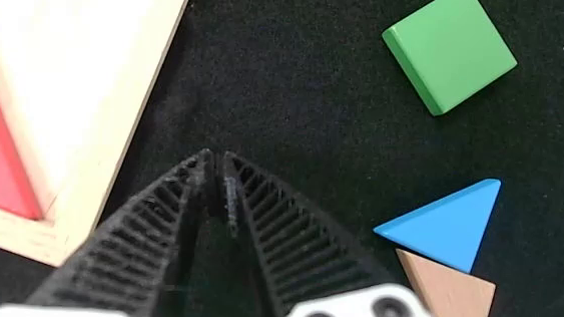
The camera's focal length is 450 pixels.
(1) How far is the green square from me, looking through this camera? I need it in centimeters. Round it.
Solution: 16 centimetres.
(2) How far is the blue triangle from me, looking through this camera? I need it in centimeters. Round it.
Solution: 15 centimetres.
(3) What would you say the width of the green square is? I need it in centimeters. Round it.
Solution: 4 centimetres.
